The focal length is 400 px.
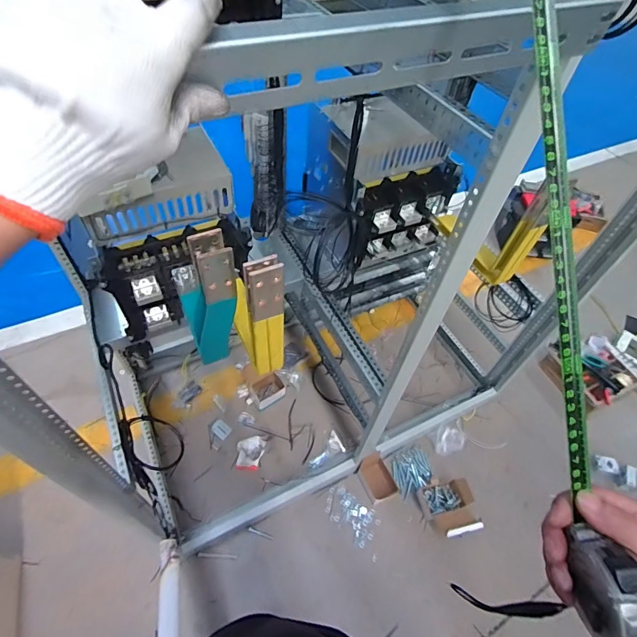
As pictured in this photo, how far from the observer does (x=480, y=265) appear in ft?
3.719

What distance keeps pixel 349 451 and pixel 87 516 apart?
97.3 cm

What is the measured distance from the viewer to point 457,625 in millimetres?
1340

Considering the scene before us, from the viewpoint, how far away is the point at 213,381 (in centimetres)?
173.2

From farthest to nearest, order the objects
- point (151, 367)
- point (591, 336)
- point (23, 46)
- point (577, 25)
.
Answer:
1. point (591, 336)
2. point (151, 367)
3. point (577, 25)
4. point (23, 46)

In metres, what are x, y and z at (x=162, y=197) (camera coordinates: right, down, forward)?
(-0.349, -0.271, 0.894)

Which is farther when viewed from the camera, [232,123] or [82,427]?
[82,427]

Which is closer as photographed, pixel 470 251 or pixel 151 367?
pixel 470 251

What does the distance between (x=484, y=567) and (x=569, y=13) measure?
161.8cm

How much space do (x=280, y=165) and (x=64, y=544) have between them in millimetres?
1462

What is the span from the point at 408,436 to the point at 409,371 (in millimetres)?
801

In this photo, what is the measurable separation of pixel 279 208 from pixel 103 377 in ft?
2.429

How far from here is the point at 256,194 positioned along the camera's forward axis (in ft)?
4.120

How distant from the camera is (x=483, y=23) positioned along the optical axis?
318 millimetres

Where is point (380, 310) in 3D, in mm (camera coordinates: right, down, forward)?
(313, -43, 2026)

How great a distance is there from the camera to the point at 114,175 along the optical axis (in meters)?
0.222

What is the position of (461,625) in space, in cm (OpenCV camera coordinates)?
(46.4, 99.6, 133.8)

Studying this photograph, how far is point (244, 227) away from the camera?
1.008 meters

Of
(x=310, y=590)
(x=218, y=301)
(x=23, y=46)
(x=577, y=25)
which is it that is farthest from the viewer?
(x=310, y=590)

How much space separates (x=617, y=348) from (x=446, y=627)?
5.211ft

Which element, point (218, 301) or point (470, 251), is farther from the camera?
point (218, 301)

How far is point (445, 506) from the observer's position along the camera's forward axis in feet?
5.050

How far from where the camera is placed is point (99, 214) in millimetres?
823
